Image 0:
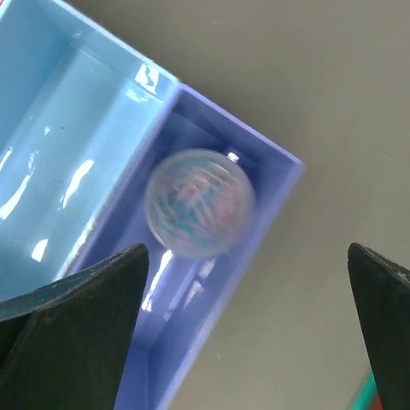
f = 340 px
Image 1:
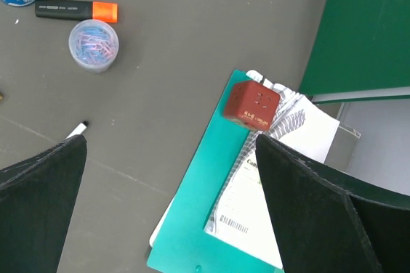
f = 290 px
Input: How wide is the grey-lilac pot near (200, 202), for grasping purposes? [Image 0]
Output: Roughly 6.0 cm.
